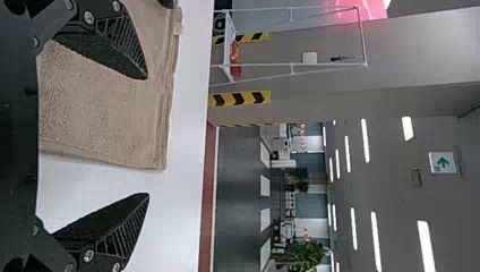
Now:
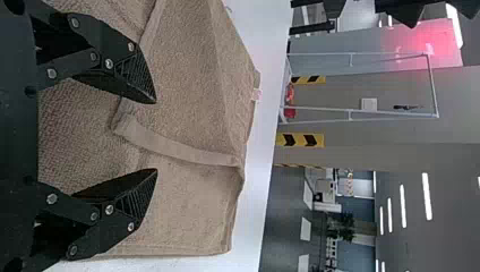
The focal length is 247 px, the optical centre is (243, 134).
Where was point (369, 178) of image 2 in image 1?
[319, 134]
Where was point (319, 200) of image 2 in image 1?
[276, 158]
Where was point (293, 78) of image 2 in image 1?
[238, 37]
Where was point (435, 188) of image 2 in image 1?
[371, 134]
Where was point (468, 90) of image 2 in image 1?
[390, 39]
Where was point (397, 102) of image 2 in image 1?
[334, 54]
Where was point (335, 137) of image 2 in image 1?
[281, 92]
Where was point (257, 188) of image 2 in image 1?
[192, 123]
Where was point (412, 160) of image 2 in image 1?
[349, 107]
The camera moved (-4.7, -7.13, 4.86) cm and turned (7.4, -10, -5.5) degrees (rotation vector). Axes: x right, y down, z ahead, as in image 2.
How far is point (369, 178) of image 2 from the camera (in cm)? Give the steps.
Match in image 1: (319, 134)
Lens distortion: small
Corrected for the turn = (319, 134) rotated by (-7.4, 10, 5.5) degrees = (369, 177)
Parallax in y = 177 − 178 = -1 px, too small to triangulate
Depth ≈ 1338.5 cm
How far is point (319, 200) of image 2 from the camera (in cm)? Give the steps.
Match in image 1: (276, 158)
Lens distortion: small
Corrected for the turn = (276, 158) rotated by (-7.4, 10, 5.5) degrees = (318, 198)
Parallax in y = 198 − 200 = -2 px, too small to triangulate
Depth ≈ 872.9 cm
